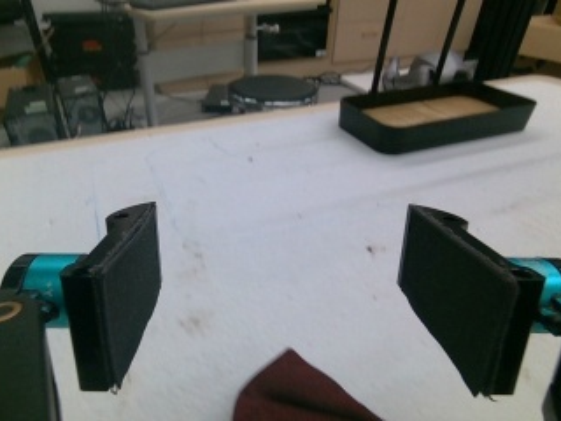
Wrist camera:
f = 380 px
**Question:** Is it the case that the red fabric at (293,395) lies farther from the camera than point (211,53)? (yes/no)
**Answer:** No.

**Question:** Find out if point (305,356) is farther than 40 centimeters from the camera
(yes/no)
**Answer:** No.

